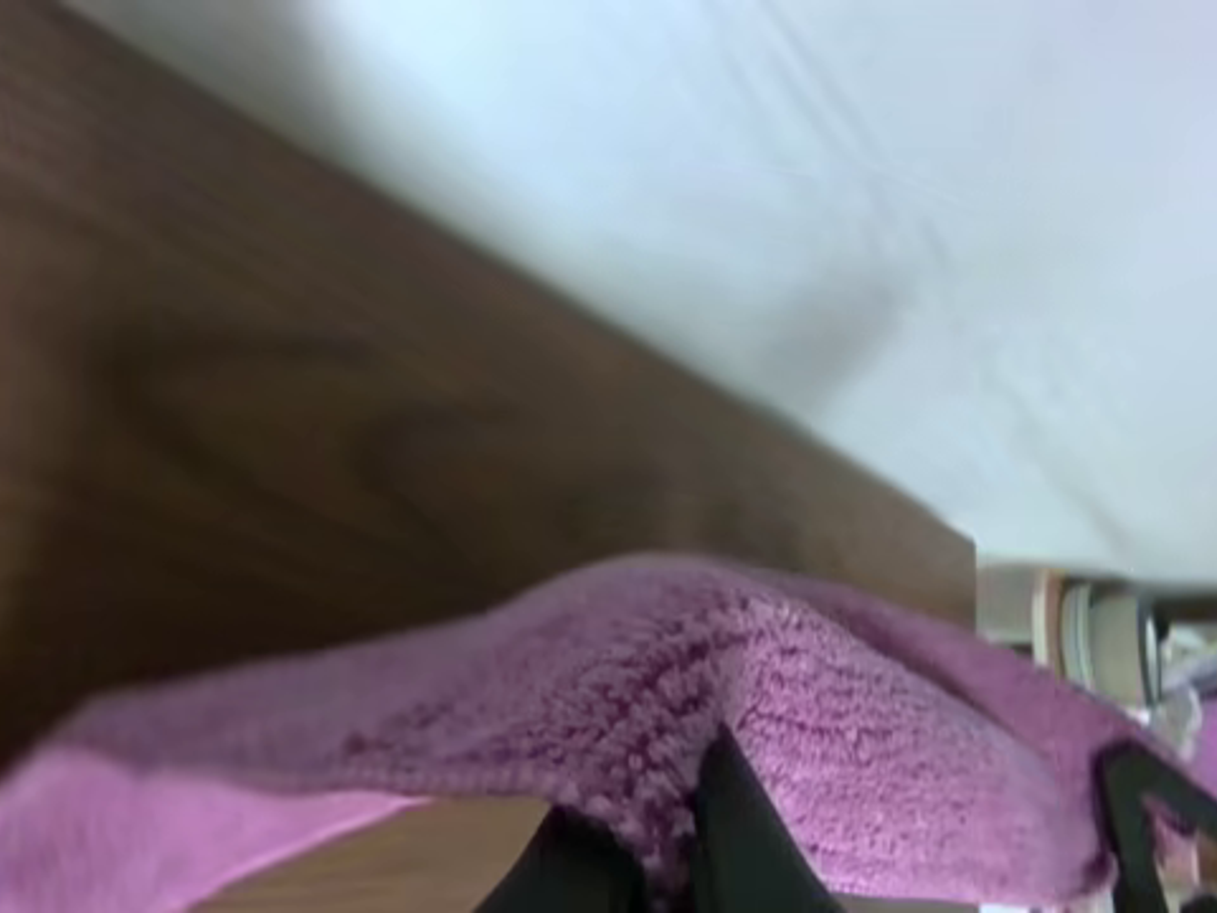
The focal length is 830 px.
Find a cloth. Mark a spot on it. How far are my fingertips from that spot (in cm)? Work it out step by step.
Where the fingertips would meet: pixel (647, 750), depth ≈ 9.5 cm
Cloth: pixel (921, 744), depth ≈ 13.9 cm
Forward = object depth - fingertip depth = 13.9 - 9.5 = 4.4 cm
Right of the fingertips ≈ 4.6 cm
Down from the fingertips ≈ 1.5 cm
Total distance = √(forward² + right² + down²) = √(4.4² + 4.6² + 1.5²) = 6.5 cm
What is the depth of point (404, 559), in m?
0.330
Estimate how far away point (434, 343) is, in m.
0.351
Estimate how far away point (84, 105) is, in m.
0.249
